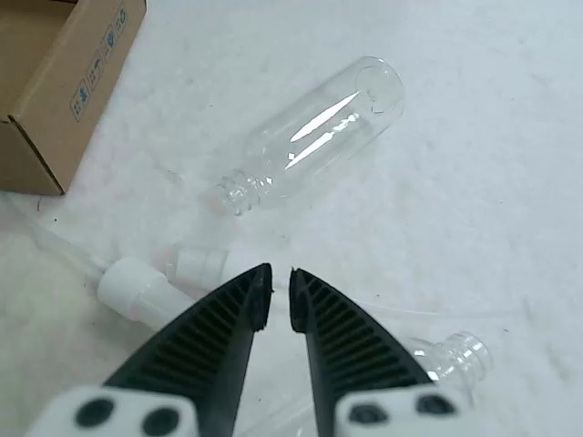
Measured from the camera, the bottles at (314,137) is 253 millimetres away.
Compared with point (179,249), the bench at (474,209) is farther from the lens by 34 millimetres.
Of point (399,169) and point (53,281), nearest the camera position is point (53,281).
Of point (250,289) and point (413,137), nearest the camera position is point (250,289).
